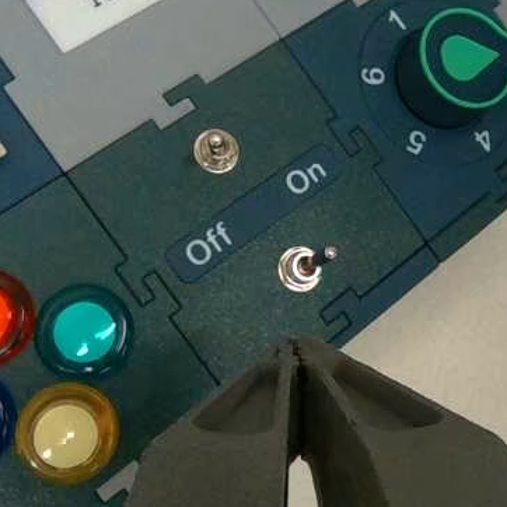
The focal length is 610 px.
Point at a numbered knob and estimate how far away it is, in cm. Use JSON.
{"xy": [464, 60], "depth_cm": 23.8}
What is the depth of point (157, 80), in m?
0.229
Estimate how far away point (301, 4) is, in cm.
24.8
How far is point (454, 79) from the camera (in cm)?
23.6
